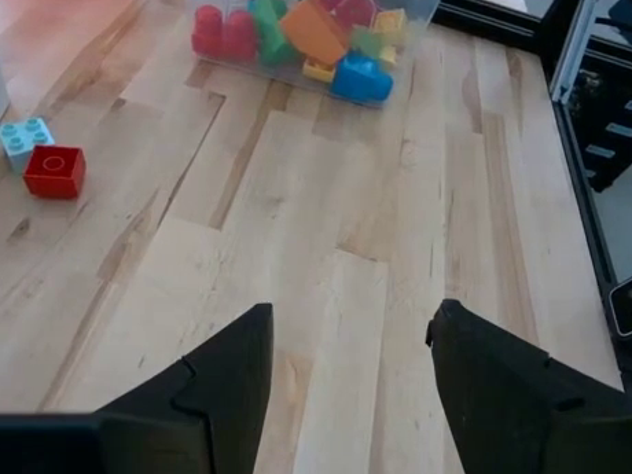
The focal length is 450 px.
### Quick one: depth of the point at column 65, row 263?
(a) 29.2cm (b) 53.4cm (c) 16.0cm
(a) 29.2cm

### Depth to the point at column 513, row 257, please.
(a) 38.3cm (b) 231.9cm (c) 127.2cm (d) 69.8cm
(a) 38.3cm

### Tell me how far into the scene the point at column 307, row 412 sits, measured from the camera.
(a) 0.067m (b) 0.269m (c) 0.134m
(b) 0.269m

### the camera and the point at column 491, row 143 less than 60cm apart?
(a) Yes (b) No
(a) Yes

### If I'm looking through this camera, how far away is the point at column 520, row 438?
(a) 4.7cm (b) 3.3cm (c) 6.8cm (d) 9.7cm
(c) 6.8cm

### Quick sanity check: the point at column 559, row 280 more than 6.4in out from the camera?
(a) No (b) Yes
(b) Yes

